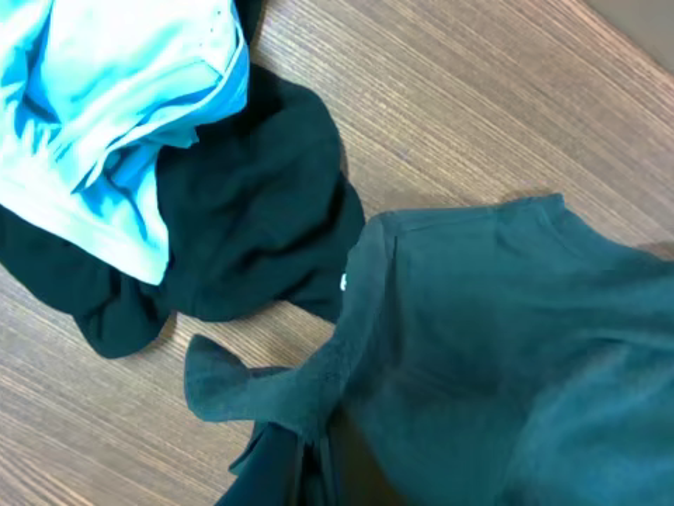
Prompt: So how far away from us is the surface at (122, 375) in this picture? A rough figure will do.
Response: 0.31 m.

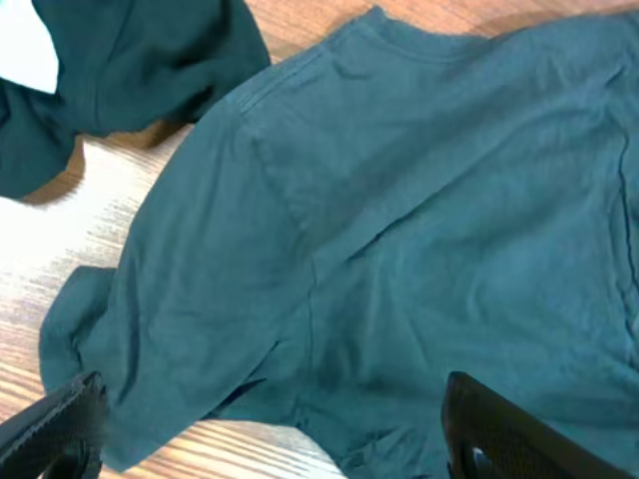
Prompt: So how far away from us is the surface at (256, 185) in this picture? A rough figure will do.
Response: 0.29 m.

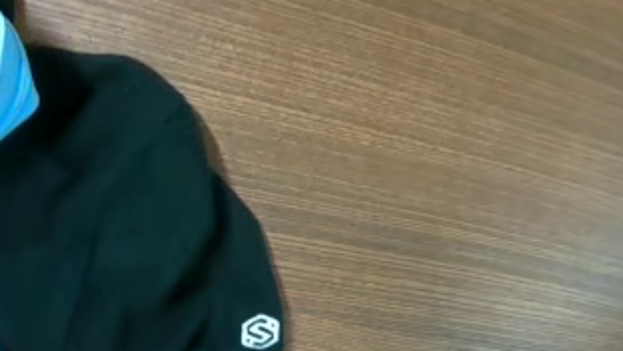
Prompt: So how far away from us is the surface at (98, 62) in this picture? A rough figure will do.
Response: 0.33 m.

